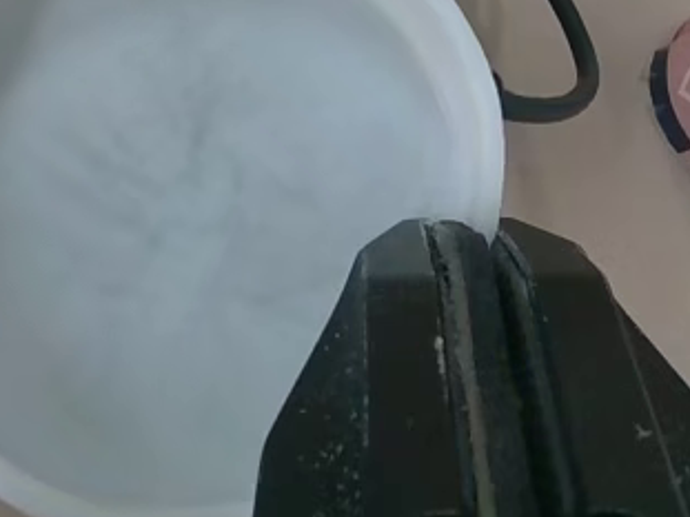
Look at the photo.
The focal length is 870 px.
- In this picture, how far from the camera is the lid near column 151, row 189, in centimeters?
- About 11.5 cm.
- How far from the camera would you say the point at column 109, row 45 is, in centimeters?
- About 10.8 cm.
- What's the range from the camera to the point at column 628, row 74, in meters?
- About 0.302 m.
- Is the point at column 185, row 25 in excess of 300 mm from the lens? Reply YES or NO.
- NO.
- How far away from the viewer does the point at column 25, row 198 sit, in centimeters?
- About 11.0 cm.
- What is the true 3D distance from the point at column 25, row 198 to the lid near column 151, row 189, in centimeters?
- About 1.5 cm.
